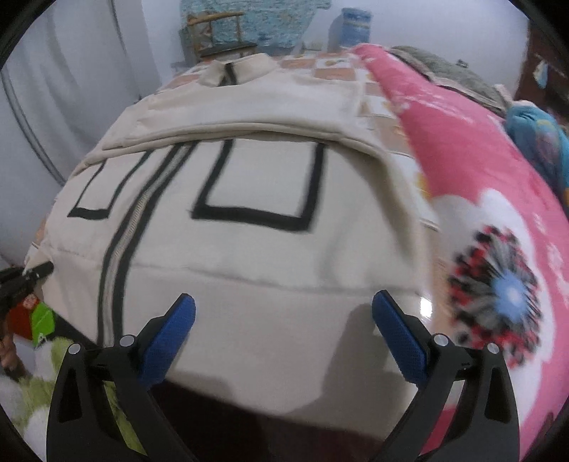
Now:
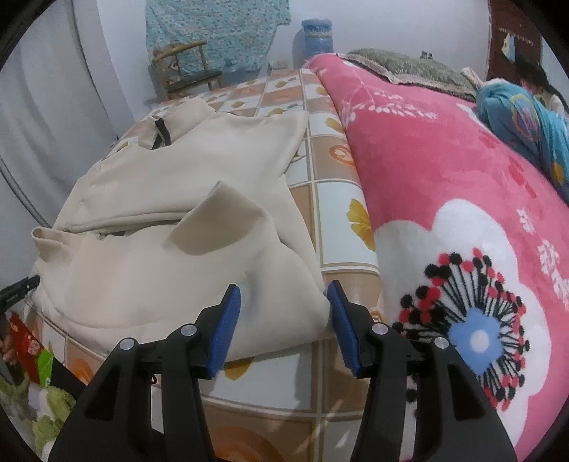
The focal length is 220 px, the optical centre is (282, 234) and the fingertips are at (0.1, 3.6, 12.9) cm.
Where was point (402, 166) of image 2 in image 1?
[453, 155]
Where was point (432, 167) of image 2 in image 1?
[475, 161]
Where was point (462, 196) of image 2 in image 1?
[497, 189]
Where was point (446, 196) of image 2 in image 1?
[487, 185]
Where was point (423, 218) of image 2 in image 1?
[470, 196]
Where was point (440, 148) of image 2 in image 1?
[479, 148]
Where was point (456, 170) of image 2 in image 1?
[492, 168]
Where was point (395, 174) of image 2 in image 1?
[448, 160]
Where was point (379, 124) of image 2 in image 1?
[429, 117]
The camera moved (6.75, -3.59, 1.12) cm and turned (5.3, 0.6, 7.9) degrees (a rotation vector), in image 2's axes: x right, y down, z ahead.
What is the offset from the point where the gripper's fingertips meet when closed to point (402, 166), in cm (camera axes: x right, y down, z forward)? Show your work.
Same point in image 1: (453, 155)
Lens distortion: too large to triangulate
Estimated depth ~ 19.2 cm
Right of the camera ~ 12.2 cm
Down from the camera ~ -6.9 cm
Offset = (right, down, depth) - fingertips = (12.2, -6.9, 19.2) - (0.1, 3.6, 12.9) = (12.1, -10.5, 6.3) cm
Between the fingers? no
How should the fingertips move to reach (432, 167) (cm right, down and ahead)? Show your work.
Same point in image 1: (475, 161)
Lens distortion: too large to triangulate
Estimated depth ~ 17.9 cm
Right of the camera ~ 15.4 cm
Down from the camera ~ -6.9 cm
Offset = (right, down, depth) - fingertips = (15.4, -6.9, 17.9) - (0.1, 3.6, 12.9) = (15.3, -10.5, 5.0) cm
Between the fingers? no
